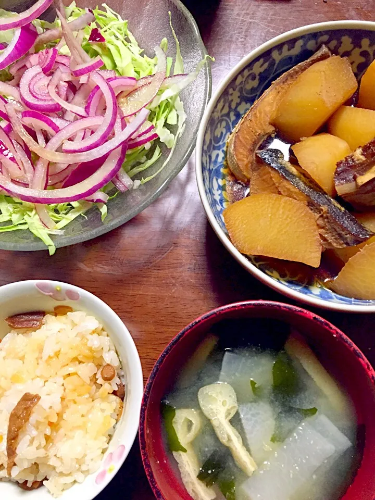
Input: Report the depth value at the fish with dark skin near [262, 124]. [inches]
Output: It's roughly 13.5 inches from the lens.
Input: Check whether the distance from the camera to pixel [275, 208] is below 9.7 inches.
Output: no
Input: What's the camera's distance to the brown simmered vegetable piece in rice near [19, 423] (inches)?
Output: 12.9 inches.
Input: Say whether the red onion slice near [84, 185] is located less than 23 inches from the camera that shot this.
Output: yes
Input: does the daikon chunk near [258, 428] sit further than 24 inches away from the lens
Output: no
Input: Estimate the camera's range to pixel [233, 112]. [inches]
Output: The camera is 14.1 inches from pixel [233, 112].
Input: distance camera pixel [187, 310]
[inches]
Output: Roughly 14.3 inches.
